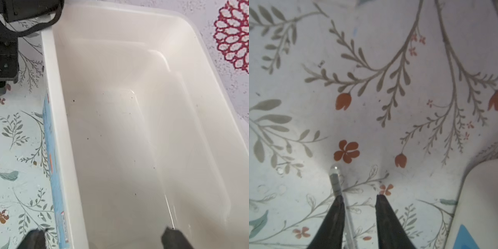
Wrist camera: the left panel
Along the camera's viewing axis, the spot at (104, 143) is 44.3 cm out.
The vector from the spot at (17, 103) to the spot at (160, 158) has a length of 25.9 cm.
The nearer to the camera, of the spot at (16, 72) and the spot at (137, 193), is the spot at (16, 72).
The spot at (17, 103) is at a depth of 40.3 cm.
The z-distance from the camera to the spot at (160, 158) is 47.3 cm.
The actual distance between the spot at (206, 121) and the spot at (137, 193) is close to 15.6 cm.
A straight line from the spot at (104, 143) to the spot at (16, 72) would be 19.5 cm long.
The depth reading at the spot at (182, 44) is 41.0 cm.
